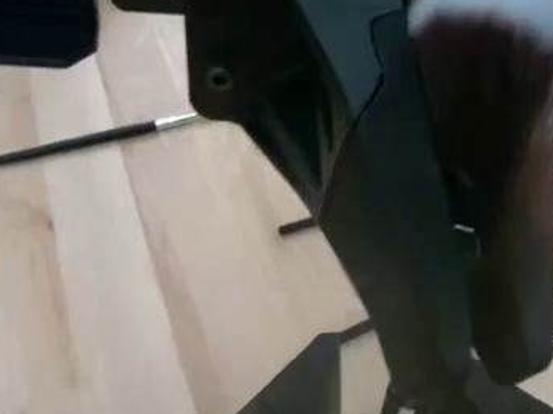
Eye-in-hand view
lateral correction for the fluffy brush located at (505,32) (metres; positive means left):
-0.014
